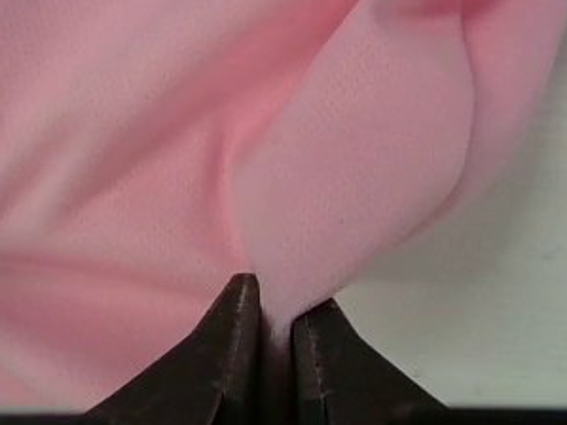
Input: Going by depth from the camera, is point (344,209) the nearer one relative to point (65,97)?
Output: Yes
Input: How far is it from point (378,340) over to point (65,97)? Report lengths in millimeters.
Output: I'd say 105 millimeters.
Input: Does point (378,340) lie farther from the camera than point (50,90)?
Output: Yes
Input: Checking: how far is point (270,52) from my camera right now? Report lengths in millimeters.
Output: The depth is 161 millimeters.
Input: How far off is point (50,90) from point (42,48)? Report lengths in millimeters.
Output: ~11 millimeters
Input: Looking at this photo, what's the depth of point (116,372)? Report lengths in millimeters.
Output: The camera is 162 millimeters from point (116,372).
Input: How far is point (116,372) from point (270,52)? Report lengths in millimeters.
Output: Straight line: 77 millimeters.
